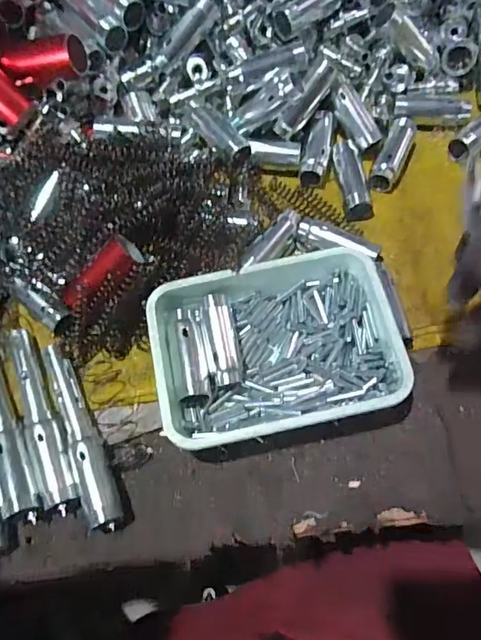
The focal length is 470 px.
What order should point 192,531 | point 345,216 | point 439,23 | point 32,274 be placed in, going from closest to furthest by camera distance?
point 192,531 < point 32,274 < point 345,216 < point 439,23

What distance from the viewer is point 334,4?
436 millimetres

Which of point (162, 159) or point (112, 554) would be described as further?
point (162, 159)

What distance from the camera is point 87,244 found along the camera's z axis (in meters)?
0.358

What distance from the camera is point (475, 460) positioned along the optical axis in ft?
1.115

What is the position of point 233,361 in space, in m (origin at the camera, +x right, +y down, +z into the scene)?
(-0.005, 0.031, 0.345)

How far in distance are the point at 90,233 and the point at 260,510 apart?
23.9 cm

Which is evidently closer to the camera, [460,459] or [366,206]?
[460,459]

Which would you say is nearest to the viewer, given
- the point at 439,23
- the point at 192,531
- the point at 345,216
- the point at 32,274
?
the point at 192,531

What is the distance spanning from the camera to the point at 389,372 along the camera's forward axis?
33.2 centimetres

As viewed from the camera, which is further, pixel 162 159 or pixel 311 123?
pixel 311 123

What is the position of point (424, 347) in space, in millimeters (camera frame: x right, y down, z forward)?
(144, 22, 368)

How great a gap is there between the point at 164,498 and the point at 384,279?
0.235m

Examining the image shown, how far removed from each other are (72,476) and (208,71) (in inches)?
14.41

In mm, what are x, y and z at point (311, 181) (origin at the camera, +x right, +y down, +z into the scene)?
(63, -123, 426)

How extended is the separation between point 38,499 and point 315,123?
0.385 metres

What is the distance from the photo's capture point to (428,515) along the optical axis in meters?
0.328

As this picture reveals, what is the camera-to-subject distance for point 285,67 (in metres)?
0.416

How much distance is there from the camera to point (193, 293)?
14.06 inches

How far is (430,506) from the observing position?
330 millimetres

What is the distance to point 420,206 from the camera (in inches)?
16.64

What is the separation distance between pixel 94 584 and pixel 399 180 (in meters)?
0.792

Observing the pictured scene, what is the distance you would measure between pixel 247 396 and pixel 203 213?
15.2cm
